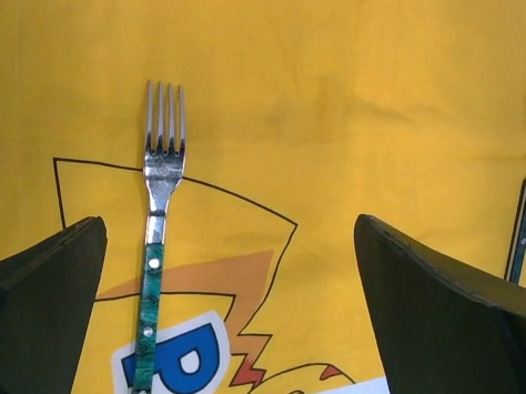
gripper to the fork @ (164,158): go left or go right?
left
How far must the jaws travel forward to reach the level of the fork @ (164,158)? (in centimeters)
9.3
